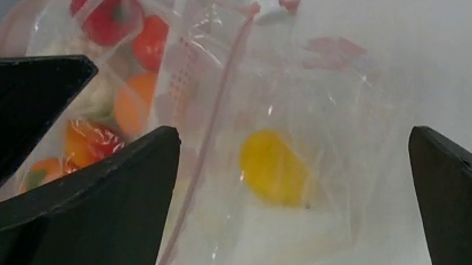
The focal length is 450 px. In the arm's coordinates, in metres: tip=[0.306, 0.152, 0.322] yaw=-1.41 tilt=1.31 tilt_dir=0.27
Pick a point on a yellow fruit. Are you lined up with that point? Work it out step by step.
Yellow fruit: pixel (273, 169)
Going straight down, the gripper lands at: (420, 219)
Error right in the image ≈ -0.131 m
Error up in the image ≈ 0.048 m
Image right, in the arm's axes = (cos(yaw), sin(yaw)) = (cos(-1.41), sin(-1.41)) = (0.160, -0.987)
Image up, in the arm's axes = (-sin(yaw), cos(yaw)) = (0.987, 0.160)
Move = error right × image right + error up × image up = -0.131 × (0.160, -0.987) + 0.048 × (0.987, 0.160) = (0.026, 0.137) m
New position = tip + move = (0.306, 0.152) + (0.026, 0.137) = (0.332, 0.289) m
Distance to move = √(0.026² + 0.137²) = 0.139 m
Lined up (within 0.02 m)? 0.139 ≥ 0.02, so no
